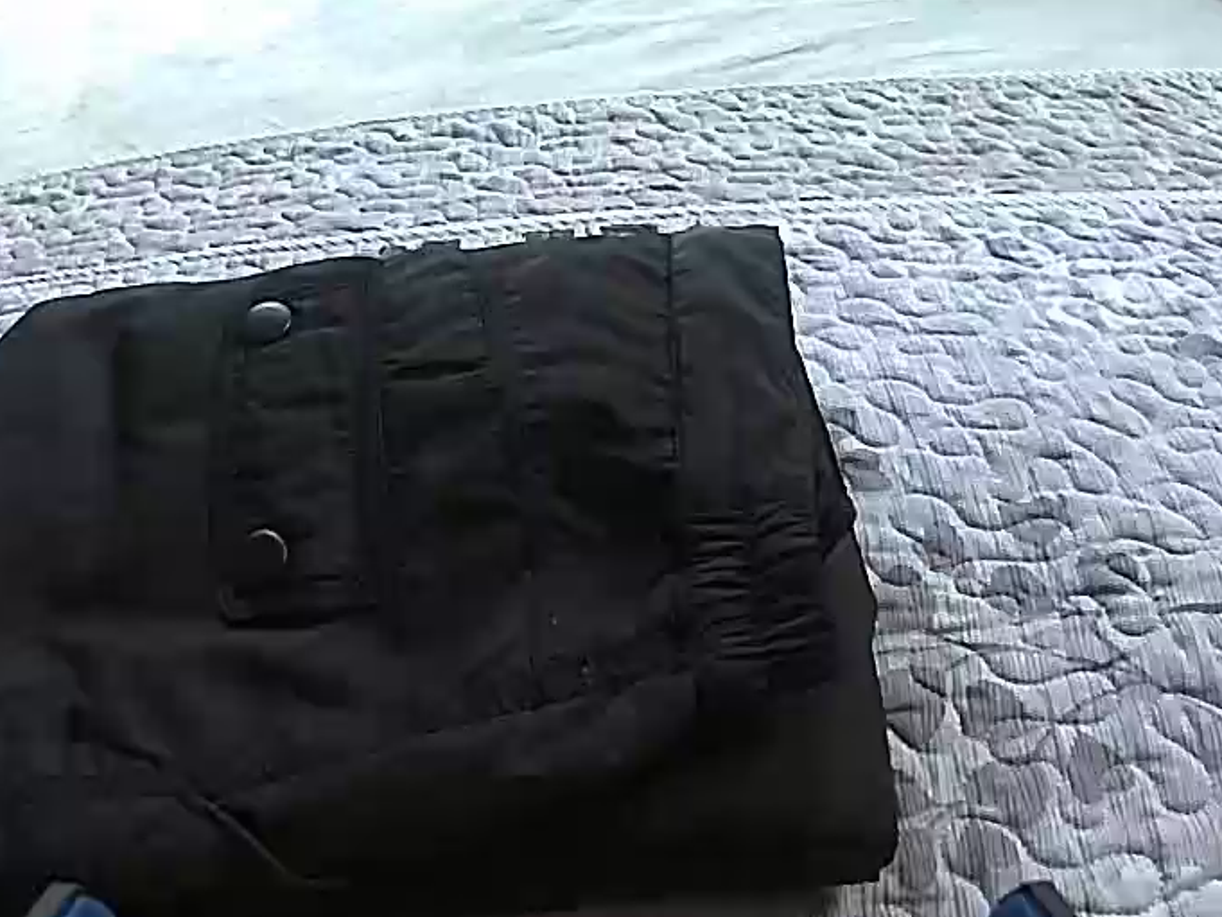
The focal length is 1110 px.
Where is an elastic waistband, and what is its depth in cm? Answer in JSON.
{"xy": [767, 571], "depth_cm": 27.7}
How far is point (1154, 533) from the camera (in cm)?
35.0
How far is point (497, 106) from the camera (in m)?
0.64
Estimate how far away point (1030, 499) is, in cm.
37.0
